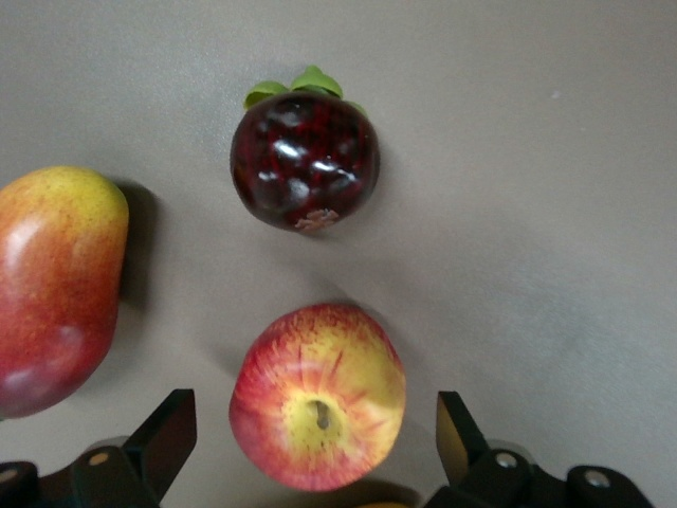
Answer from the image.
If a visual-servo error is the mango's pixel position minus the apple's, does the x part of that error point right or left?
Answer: Left.
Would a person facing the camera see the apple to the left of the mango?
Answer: Yes.
